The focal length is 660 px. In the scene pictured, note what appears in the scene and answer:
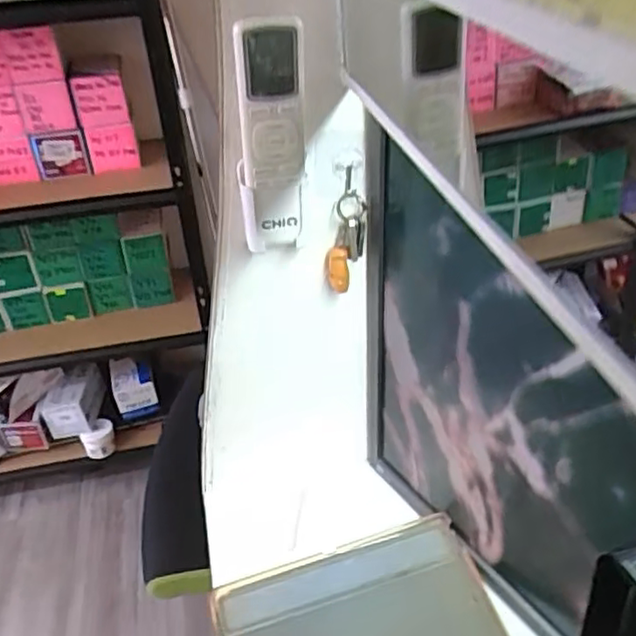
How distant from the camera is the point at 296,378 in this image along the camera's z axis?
26.70 inches

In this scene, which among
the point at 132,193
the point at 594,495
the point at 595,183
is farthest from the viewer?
the point at 595,183

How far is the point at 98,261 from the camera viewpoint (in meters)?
1.436

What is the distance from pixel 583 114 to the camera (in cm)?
135.1

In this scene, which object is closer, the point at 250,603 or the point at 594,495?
the point at 594,495

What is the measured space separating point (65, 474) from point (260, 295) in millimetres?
1323

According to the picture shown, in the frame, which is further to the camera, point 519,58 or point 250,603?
point 519,58

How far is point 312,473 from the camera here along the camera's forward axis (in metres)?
0.738

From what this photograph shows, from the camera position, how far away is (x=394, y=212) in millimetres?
575

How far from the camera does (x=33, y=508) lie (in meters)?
1.633

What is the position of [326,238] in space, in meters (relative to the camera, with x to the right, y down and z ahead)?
(0.007, -0.068, 0.568)

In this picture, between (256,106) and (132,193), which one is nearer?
(256,106)

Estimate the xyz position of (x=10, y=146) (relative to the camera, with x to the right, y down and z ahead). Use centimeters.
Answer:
(-56.1, -31.4, 120.4)

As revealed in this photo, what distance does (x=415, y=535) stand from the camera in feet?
2.091

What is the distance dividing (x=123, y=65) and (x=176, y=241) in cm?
36.9

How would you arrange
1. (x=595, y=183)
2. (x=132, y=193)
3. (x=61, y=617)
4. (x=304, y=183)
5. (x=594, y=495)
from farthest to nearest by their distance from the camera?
(x=595, y=183) → (x=61, y=617) → (x=132, y=193) → (x=304, y=183) → (x=594, y=495)

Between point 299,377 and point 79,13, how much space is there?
2.452ft

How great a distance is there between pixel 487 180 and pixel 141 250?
2.608ft

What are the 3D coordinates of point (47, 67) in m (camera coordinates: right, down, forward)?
(-0.461, -0.426, 1.122)

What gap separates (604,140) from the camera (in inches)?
57.08

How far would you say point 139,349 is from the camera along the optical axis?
1.471 metres

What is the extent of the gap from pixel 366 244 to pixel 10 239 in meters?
0.990

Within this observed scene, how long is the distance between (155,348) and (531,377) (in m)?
1.137
